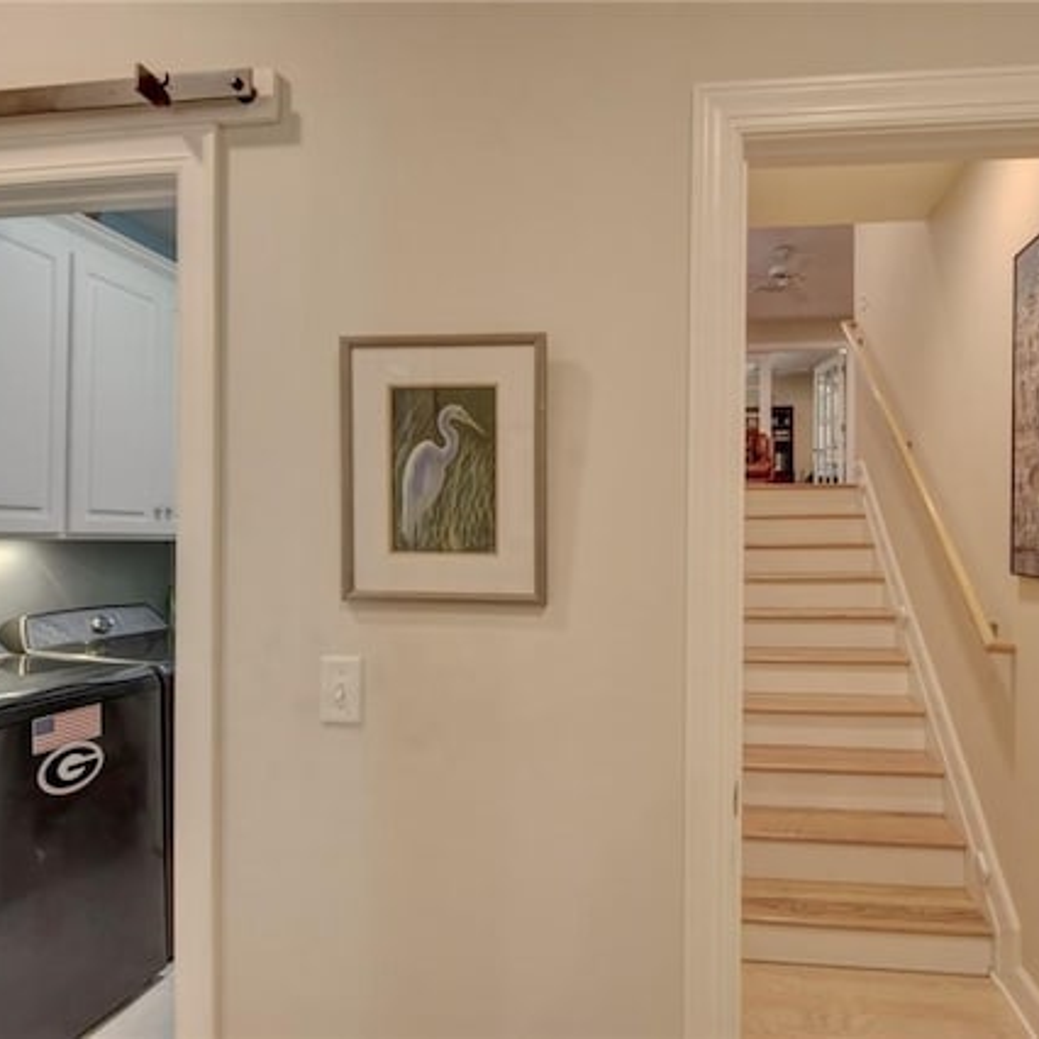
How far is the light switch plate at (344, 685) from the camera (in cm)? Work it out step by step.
Endpoints: (341, 654), (341, 725)
Actual size ≈ 12.7 cm
Size in the image = 725 − 654 = 71 px
Focal length ≈ 770 px
Depth = focal length × actual size ÷ size in the image = 770 × 12.7 ÷ 71 = 137.7 cm
